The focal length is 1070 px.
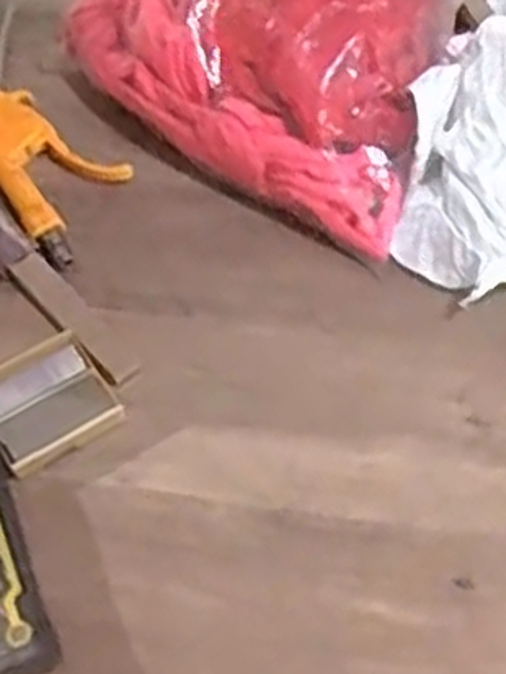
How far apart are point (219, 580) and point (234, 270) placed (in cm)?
20.6

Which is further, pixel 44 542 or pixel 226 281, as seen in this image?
pixel 226 281

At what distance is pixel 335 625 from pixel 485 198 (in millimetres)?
288

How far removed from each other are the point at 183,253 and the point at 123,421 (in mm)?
132

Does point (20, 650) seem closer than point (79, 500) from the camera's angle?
Yes

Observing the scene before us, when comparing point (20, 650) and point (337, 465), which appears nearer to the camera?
point (20, 650)

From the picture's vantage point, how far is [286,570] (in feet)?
1.969

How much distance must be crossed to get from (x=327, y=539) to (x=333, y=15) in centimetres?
32.9

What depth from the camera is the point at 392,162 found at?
689mm

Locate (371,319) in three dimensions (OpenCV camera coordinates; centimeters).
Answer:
(7.6, -1.2, 67.9)

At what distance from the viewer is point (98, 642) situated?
1.906ft

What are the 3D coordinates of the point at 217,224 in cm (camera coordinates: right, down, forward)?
(-2.4, -7.7, 72.4)

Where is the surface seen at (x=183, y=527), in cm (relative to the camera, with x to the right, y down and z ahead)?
(-3.9, 10.8, 61.6)

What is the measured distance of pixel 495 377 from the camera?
2.131 feet

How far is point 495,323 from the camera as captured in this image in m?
0.667

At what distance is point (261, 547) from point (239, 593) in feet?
0.095

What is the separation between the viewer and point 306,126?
0.676 meters

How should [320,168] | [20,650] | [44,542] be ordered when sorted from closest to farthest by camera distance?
[20,650] → [44,542] → [320,168]

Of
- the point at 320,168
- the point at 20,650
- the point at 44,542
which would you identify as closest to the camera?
the point at 20,650

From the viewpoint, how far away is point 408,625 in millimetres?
579

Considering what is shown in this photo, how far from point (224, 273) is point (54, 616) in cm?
23.9

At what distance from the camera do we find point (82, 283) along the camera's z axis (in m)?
0.701

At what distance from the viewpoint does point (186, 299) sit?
69.1 cm
